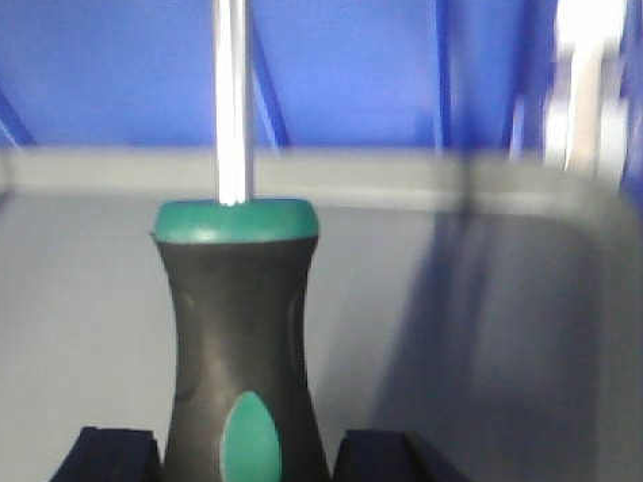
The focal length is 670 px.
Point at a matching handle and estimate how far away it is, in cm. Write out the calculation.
Position in the image: (244, 444)
Edge pixels: (171, 426), (316, 422)
Span in the image = √((316 − 171)² + (426 − 422)²) = 145 px
True span ≈ 2.2 cm
Distance = focal length × true span ÷ span in the image = 670 × 2.2 ÷ 145 = 10.2 cm
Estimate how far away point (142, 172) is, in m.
0.290
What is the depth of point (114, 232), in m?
0.286
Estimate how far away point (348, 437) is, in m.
0.112
